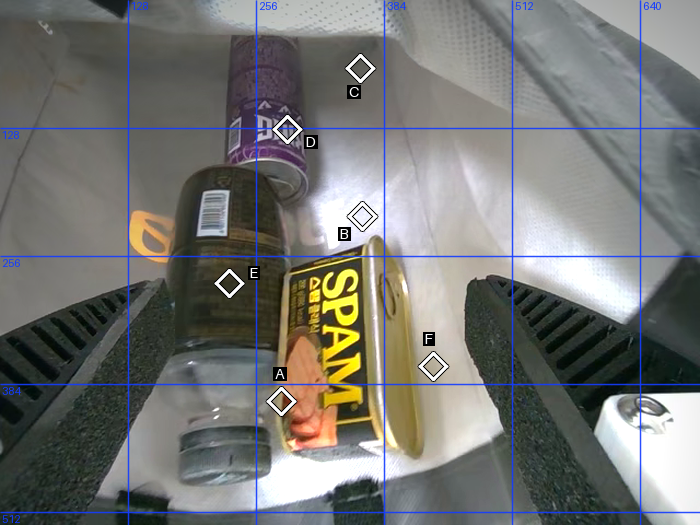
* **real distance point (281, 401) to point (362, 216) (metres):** 0.157
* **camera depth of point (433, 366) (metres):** 0.258
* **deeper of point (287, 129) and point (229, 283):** point (287, 129)
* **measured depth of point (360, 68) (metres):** 0.385
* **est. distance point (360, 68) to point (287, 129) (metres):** 0.160
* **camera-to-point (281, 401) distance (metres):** 0.186
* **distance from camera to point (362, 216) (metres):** 0.306
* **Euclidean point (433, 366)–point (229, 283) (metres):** 0.132
